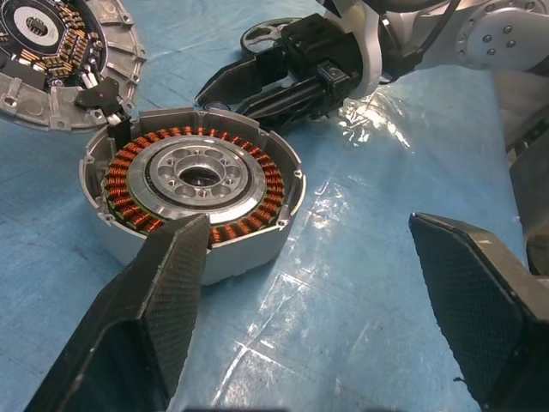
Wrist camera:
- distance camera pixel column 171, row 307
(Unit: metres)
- I'd say 0.072 m.
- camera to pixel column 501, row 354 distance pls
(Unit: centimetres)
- About 6.2 cm.
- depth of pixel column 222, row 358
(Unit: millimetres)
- 127 mm or so.
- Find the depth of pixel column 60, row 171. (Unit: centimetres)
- Pixel column 60, row 171 sits about 16.7 cm away.
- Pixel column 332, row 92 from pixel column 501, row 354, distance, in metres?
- That's roughly 0.179 m.
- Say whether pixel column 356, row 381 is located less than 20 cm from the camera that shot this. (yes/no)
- yes
